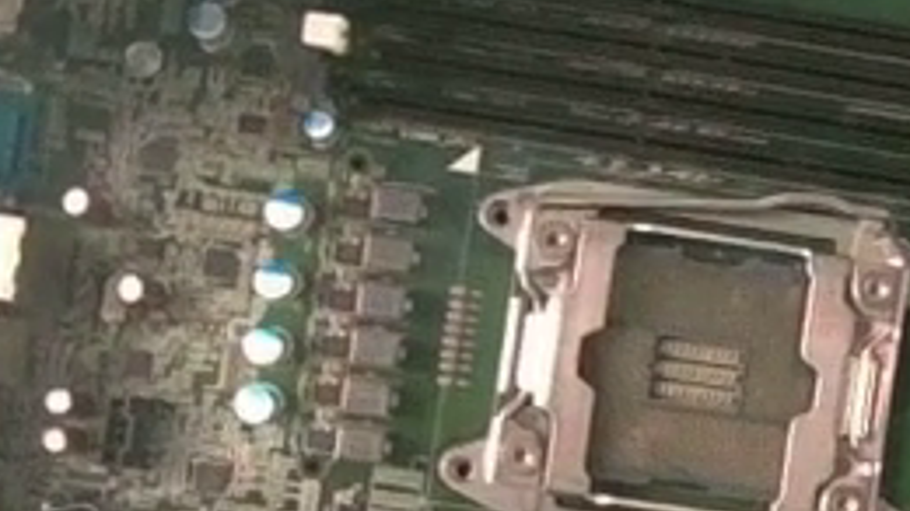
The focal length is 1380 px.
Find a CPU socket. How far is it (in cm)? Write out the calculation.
Location: (701, 351)
Edge pixels: (504, 342), (889, 392)
Size in pixels = √((889 − 504)² + (392 − 342)²) = 388 px
Physical size ≈ 8.4 cm
Distance from the camera = focal length × physical size ÷ size in pixels = 1380 × 8.4 ÷ 388 = 29.9 cm
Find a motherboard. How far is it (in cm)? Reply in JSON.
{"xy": [593, 404], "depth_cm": 29.8}
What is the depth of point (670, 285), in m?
0.30
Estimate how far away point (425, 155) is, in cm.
30.4
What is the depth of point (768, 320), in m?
0.30
